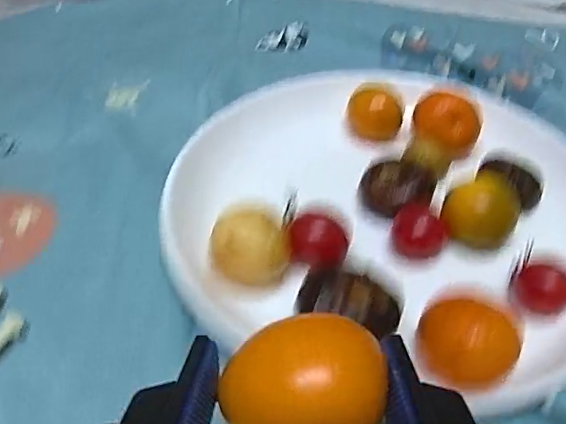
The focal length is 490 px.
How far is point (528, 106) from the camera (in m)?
0.34
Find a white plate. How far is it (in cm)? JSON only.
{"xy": [280, 139], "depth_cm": 31.8}
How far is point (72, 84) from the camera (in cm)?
38.1
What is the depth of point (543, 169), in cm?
29.5
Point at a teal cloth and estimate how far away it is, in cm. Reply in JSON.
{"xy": [72, 106], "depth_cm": 35.1}
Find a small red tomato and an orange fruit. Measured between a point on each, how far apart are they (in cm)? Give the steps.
Small red tomato: at (417, 232), depth ≈ 23.9 cm
Orange fruit: at (302, 390), depth ≈ 9.4 cm
Difference in the image plane ≈ 6.6 cm
Depth difference = 23.9 - 9.4 = 14.5 cm
Distance = √(difference in the image plane² + depth difference²) = √(6.6² + 14.5²) = 15.9 cm
